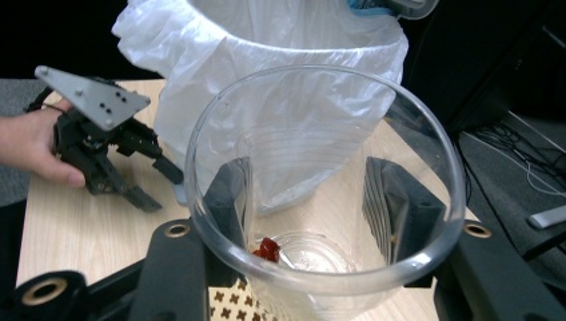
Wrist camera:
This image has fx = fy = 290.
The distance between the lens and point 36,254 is 11.7 in.
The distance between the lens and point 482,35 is 52.7 in.
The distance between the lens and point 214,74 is 8.4 in.
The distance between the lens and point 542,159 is 72.4 in.
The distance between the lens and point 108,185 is 12.2 in.
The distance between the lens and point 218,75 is 8.4 in.
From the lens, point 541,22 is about 47.4 in away.
